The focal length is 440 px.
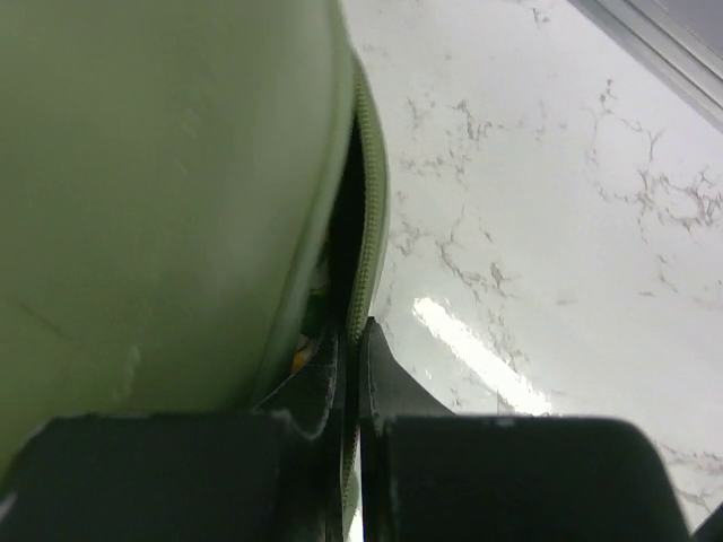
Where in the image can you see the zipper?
(368, 226)

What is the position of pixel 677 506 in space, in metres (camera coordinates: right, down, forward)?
(0.023, 0.017, 0.031)

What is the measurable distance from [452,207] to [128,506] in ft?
0.78

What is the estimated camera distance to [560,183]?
0.25 meters

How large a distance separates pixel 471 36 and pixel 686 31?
4.88 inches

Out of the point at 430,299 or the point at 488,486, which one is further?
the point at 430,299

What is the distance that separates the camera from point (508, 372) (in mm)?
245

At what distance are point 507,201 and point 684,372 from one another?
0.13 m

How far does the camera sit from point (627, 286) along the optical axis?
244 millimetres

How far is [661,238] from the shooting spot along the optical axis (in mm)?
245

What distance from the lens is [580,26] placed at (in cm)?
25.4

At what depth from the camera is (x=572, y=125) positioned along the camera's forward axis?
251 mm

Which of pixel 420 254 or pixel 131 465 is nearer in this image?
pixel 131 465

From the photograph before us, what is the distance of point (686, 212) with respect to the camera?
0.24m

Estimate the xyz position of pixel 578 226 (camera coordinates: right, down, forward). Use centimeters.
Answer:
(12.4, -2.6, 24.8)

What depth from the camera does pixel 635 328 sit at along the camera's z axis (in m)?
0.24

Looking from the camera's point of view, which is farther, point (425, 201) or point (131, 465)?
point (425, 201)
